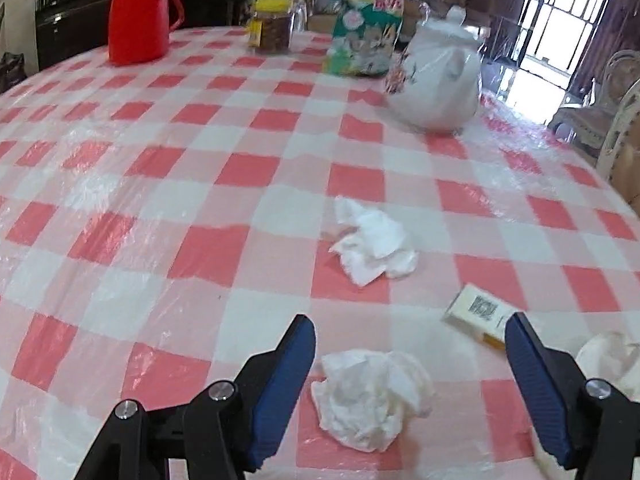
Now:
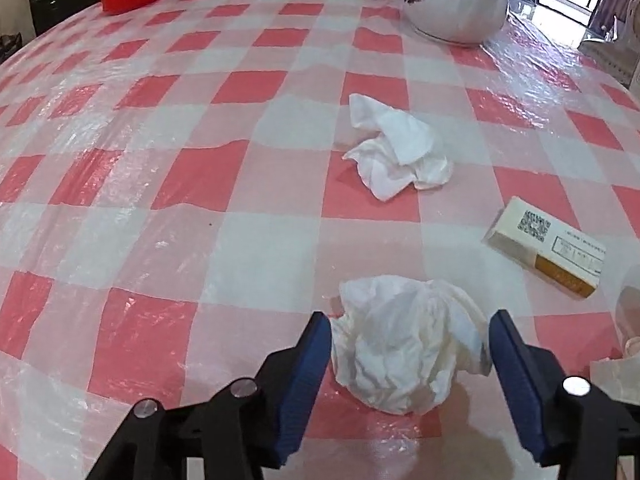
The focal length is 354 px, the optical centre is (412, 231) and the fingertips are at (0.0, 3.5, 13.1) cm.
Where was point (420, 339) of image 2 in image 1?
[374, 394]
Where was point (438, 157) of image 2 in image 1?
[407, 250]
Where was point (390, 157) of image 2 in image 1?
[367, 250]
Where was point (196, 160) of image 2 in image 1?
[204, 238]
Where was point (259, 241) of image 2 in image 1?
[260, 314]
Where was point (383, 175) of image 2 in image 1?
[361, 265]
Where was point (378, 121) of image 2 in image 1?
[358, 220]
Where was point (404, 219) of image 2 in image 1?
[377, 301]
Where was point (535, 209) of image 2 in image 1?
[485, 294]
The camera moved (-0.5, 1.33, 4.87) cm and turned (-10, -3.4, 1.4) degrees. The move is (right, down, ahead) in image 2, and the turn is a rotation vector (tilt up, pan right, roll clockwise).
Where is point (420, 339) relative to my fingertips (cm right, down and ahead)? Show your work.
In image 1: (374, 394)
Lens distortion: too large to triangulate
Depth ≈ 11.2 cm
Right of the camera = (x - centre x) · depth / focal length = (420 - 412) · 11.2 / 354 = 0.3 cm
Down from the camera = (y - centre y) · depth / focal length = (339 - 231) · 11.2 / 354 = 3.4 cm
From the fingertips = (right, down, depth) - fingertips = (0.3, 3.4, 11.2) - (0.0, 3.5, 13.1) = (0.3, -0.1, -1.9) cm
Between the fingers? yes
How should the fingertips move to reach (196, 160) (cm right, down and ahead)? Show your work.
In image 1: (204, 238)
Lens distortion: too large to triangulate
Depth ≈ 19.7 cm
Right of the camera ≈ -14.1 cm
Down from the camera ≈ -4.7 cm
From the fingertips = (right, down, depth) - fingertips = (-14.1, -4.7, 19.7) - (0.0, 3.5, 13.1) = (-14.1, -8.2, 6.6) cm
Between the fingers? no
